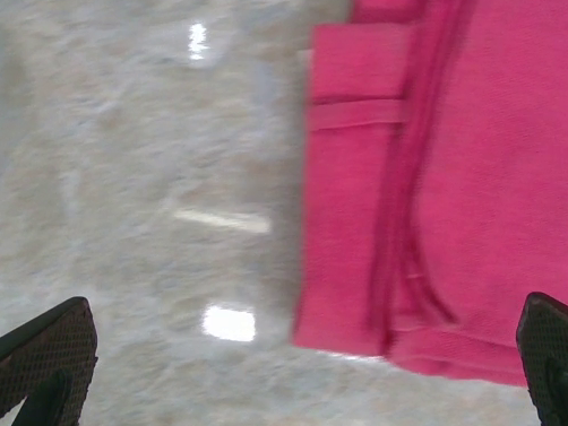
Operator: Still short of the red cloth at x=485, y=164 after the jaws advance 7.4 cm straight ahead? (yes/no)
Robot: Yes
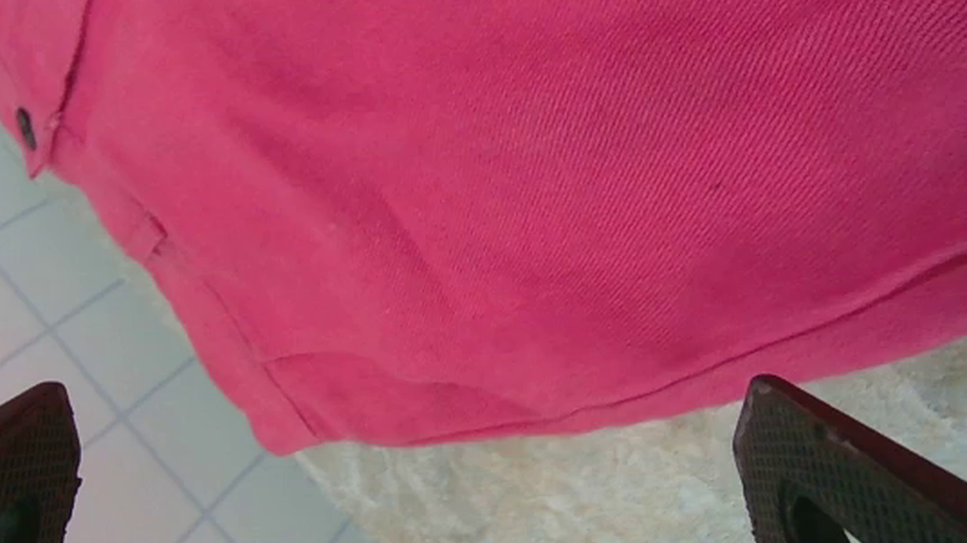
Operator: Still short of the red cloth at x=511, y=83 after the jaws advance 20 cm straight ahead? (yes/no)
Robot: No
